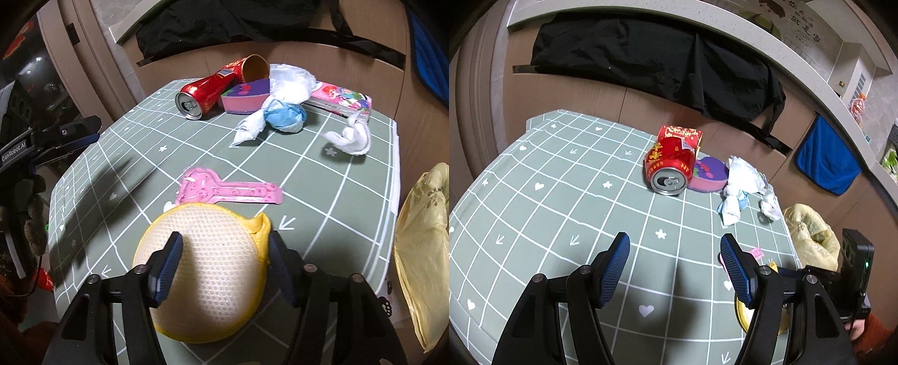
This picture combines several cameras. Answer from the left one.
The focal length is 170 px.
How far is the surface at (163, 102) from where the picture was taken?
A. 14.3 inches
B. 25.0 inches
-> A. 14.3 inches
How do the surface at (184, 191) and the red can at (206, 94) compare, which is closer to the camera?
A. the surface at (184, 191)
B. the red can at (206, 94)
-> A. the surface at (184, 191)
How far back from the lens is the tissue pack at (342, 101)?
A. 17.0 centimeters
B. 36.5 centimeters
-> A. 17.0 centimeters
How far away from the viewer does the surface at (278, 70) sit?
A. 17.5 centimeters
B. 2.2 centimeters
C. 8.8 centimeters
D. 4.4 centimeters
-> A. 17.5 centimeters
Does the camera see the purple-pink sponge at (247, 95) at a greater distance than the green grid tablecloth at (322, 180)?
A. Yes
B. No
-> A. Yes
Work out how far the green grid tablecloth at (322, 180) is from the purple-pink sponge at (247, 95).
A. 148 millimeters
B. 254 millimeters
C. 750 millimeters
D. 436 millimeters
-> A. 148 millimeters
